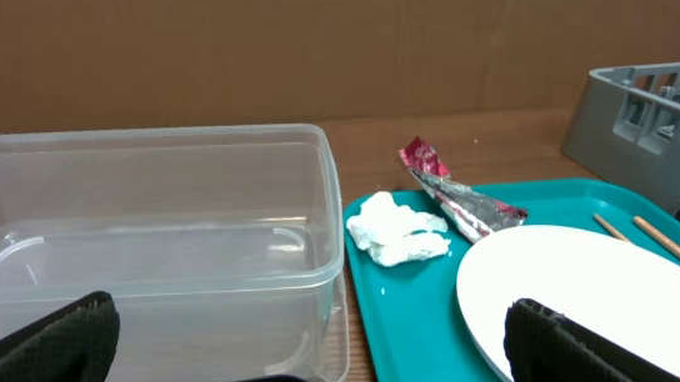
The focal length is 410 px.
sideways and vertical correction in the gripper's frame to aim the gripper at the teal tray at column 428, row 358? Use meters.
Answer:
Right: 0.08 meters, down: 0.16 meters.
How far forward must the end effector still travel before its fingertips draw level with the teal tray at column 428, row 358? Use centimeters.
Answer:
12 centimeters.
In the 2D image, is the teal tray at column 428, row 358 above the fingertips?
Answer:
No.
